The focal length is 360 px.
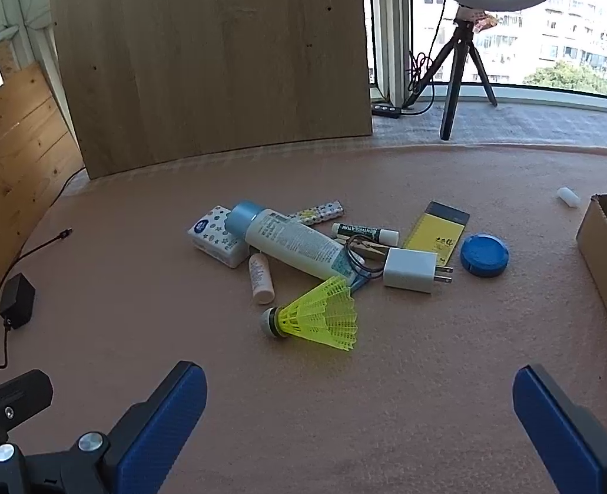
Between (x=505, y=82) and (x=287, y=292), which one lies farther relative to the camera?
(x=505, y=82)

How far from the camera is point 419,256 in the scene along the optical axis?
0.323m

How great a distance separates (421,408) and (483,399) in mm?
49

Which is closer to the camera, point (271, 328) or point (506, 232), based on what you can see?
point (271, 328)

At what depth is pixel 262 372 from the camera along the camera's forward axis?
0.958 ft

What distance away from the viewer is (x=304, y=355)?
0.975 feet

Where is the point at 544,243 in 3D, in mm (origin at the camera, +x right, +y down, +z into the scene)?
(256, -6, 329)

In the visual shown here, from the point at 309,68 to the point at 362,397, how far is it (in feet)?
1.460

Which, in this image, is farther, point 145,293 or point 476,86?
point 476,86

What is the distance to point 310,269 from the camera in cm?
33.8

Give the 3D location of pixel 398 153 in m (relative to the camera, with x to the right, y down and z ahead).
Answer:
(0.131, -0.133, 0.489)

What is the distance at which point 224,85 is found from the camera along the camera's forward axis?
0.515 meters

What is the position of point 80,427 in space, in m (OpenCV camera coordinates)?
(-0.226, 0.168, 0.275)

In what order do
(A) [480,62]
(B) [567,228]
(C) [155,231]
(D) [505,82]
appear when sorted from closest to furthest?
(B) [567,228], (C) [155,231], (A) [480,62], (D) [505,82]

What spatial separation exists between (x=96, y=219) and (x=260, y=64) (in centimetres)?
34.6

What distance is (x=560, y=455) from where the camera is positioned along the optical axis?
6.0 centimetres

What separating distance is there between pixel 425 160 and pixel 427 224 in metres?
0.135

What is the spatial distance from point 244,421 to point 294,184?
30.6 cm

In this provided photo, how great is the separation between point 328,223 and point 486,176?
0.712ft

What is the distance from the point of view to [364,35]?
1.496ft

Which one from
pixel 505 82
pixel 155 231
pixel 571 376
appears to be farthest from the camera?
pixel 505 82

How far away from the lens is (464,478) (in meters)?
0.197

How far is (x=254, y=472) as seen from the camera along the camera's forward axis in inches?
9.13
